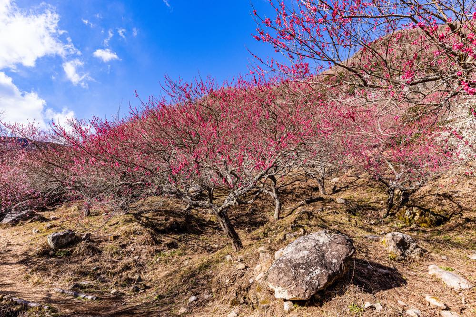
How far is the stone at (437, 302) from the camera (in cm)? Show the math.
Edges: (424, 297), (446, 306)
Actual size ≈ 32.6 cm
Size in pixels = √((446 − 424)² + (306 − 297)²) = 24 px
Focal length ≈ 220 px
Depth = focal length × actual size ÷ size in pixels = 220 × 32.6 ÷ 24 = 298.8 cm
